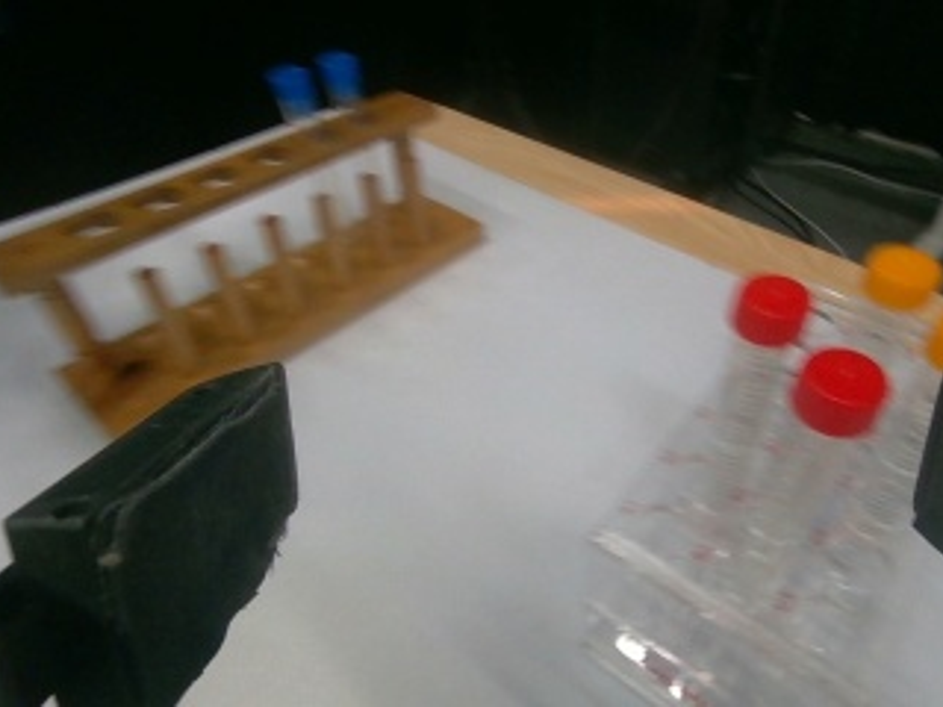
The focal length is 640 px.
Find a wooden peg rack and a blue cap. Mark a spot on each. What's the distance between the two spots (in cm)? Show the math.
Wooden peg rack: at (281, 304), depth ~ 35.2 cm
Blue cap: at (290, 81), depth ~ 32.0 cm
Difference across the image ~ 11.1 cm
Depth difference = 35.2 - 32.0 = 3.2 cm
Total distance = sqrt(difference across the image**2 + depth difference**2) = sqrt(11.1**2 + 3.2**2) = 11.6 cm
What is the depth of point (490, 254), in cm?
41.7
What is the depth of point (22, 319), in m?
0.371
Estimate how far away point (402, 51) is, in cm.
143.6
